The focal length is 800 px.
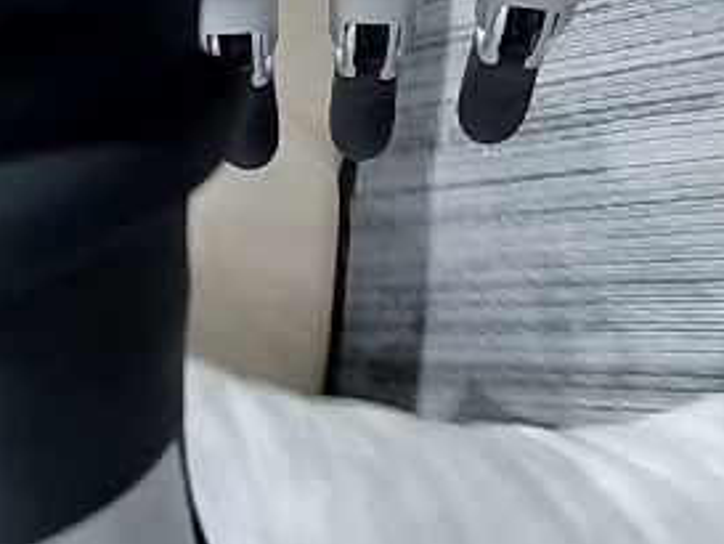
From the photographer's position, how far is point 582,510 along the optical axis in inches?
12.06

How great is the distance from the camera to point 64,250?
52 millimetres

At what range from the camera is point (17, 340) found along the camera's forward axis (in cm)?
5.2

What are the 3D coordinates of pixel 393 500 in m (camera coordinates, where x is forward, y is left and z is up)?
(0.264, -0.010, -0.073)

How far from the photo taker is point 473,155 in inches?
20.56

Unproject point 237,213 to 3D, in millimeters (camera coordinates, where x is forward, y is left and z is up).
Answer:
(413, 64, 30)

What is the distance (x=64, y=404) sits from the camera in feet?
0.184

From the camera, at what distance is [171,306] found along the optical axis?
62mm

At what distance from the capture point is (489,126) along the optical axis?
0.581ft

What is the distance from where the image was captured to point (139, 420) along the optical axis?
6.2 cm

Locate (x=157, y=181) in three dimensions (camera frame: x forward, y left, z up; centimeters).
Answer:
(5.6, 1.4, 0.6)

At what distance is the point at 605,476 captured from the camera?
33.1cm
